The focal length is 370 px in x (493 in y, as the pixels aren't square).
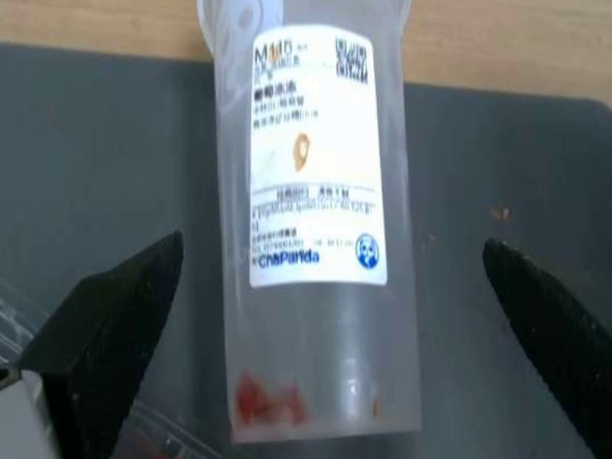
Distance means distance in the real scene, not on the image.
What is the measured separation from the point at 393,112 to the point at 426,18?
16.1 centimetres

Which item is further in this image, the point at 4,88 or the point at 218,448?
the point at 4,88

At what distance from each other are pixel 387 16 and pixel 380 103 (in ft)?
0.094

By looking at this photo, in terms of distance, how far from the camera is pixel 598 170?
0.714ft

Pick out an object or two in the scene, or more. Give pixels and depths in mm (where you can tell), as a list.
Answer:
- clear labelled plastic cup [315, 205]
- dark mat [50, 145]: 168 mm

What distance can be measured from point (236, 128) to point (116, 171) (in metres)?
0.088

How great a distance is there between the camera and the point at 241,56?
11.6 centimetres

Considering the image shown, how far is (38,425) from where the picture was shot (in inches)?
2.39

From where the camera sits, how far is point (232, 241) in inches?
4.24

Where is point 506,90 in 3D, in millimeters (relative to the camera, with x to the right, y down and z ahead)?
(129, -67, 235)

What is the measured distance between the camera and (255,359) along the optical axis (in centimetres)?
9.7

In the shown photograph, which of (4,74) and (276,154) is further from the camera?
(4,74)

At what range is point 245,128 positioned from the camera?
0.359 ft

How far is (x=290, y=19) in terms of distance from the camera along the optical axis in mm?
112

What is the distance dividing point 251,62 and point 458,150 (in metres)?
0.140

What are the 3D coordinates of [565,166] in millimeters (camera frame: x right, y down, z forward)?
(153, -28, 215)

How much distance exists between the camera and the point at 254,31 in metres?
0.115

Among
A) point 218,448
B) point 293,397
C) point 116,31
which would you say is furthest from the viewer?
point 116,31
